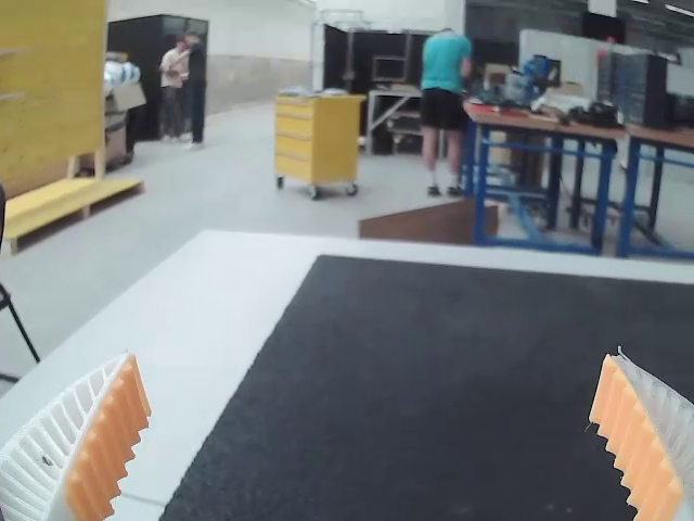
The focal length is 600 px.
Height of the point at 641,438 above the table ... 9.5 inches
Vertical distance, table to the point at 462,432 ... 0.0 inches
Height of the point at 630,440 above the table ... 9.3 inches
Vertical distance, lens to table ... 11.9 inches
